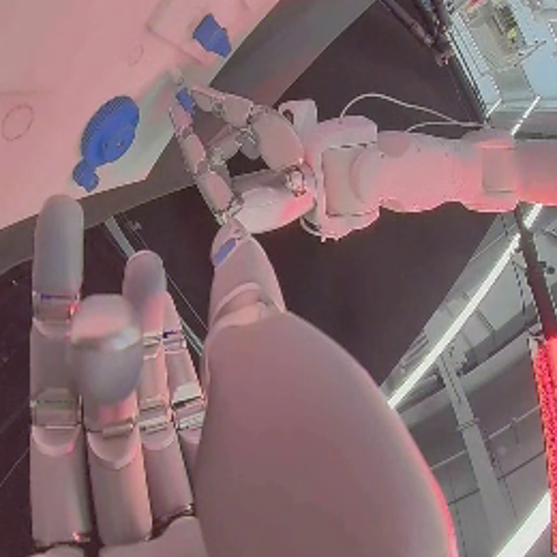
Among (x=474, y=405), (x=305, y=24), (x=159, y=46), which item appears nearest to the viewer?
(x=159, y=46)

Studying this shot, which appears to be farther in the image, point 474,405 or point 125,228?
point 474,405

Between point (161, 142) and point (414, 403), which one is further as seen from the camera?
point (414, 403)

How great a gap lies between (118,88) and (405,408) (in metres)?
3.187

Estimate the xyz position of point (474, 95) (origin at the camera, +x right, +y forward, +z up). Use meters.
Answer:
(0.530, 0.647, 0.414)

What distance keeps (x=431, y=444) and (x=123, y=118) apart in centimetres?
308.5

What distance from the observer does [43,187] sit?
7.95 inches

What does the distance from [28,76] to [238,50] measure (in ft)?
0.944

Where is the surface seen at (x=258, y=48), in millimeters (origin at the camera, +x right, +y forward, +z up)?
(-24, 394, 280)

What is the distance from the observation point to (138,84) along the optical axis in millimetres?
232

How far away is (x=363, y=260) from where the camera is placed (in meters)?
1.049

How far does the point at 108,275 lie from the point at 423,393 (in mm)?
3063

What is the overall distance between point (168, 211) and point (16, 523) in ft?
2.878

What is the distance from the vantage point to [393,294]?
1.100 metres

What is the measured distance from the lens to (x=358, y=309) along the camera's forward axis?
1.101 metres

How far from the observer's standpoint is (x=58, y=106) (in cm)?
16.1

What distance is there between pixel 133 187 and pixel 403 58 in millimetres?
720

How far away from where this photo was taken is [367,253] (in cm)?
104.4

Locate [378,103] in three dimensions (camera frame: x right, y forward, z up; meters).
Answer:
(0.271, 0.725, 0.383)

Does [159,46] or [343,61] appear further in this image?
[343,61]

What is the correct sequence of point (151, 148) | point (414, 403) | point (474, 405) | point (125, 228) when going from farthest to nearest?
1. point (414, 403)
2. point (474, 405)
3. point (125, 228)
4. point (151, 148)

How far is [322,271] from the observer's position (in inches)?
41.14

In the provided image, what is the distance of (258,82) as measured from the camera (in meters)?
0.533
